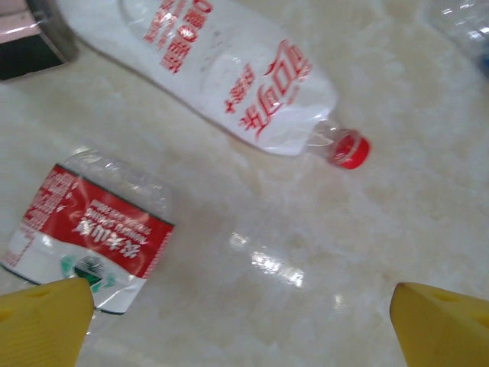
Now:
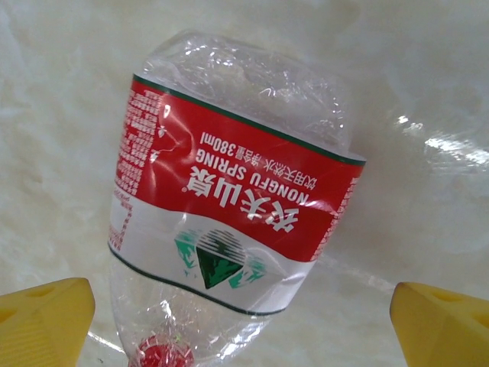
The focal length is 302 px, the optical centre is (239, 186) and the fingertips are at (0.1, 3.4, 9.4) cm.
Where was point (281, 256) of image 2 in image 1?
[126, 272]
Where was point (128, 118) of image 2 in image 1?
[47, 185]
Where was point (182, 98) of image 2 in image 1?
[86, 180]
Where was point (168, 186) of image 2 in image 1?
[64, 227]
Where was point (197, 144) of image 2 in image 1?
[89, 205]
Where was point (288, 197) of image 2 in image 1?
[135, 238]
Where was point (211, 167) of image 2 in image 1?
[94, 218]
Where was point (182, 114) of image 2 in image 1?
[84, 188]
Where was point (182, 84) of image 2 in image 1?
[86, 173]
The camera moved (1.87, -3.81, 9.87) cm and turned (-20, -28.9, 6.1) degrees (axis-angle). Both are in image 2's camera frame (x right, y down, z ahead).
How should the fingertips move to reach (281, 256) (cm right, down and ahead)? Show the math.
In image 1: (126, 272)
Lens distortion: small
With the camera's turn undone = (126, 272) rotated by (20, 28.9, -6.1) degrees = (289, 163)
Disparity in y = 163 − 256 = -93 px
Pixels from centre = 163 − 186 = -23 px
Depth = (focal length × move down − pixels from centre × move ahead) / disparity = (302 × (-3.81) − (-23) × 9.87) / (-93) = (-1150.62 − (-227.01)) / (-93) = -923.61 / (-93) = 9.9 cm
Right of the camera = (x − centre x) × depth / focal length = (281 − 239) × 9.9 / 302 = 1.4 cm
Down from the camera = (y − centre y) × depth / focal length = (256 − 186) × 9.9 / 302 = 2.3 cm
Offset = (right, down, depth) − fingertips = (1.4, 2.3, 9.9) − (0.1, 3.4, 9.4) = (1.3, -1.1, 0.5) cm
Would the fingertips close on that exact spot? maybe
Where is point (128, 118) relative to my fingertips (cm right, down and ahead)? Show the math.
In image 1: (47, 185)
Lens distortion: small
With the camera's turn undone = (47, 185) rotated by (20, 28.9, -6.1) degrees = (212, 93)
Disparity in x = 212 − 128 = 84 px
Pixels from centre = 212 − 239 = -27 px
Depth = (focal length × move right − pixels from centre × move ahead) / disparity = (302 × 1.87 − (-27) × 9.87) / 84 = (564.74 − (-266.49)) / 84 = 831.23 / 84 = 9.9 cm
Right of the camera = (x − centre x) × depth / focal length = (128 − 239) × 9.9 / 302 = -3.6 cm
Down from the camera = (y − centre y) × depth / focal length = (118 − 186) × 9.9 / 302 = -2.2 cm
Offset = (right, down, depth) − fingertips = (-3.6, -2.2, 9.9) − (0.1, 3.4, 9.4) = (-3.7, -5.6, 0.5) cm
Would the fingertips close on that exact spot? no
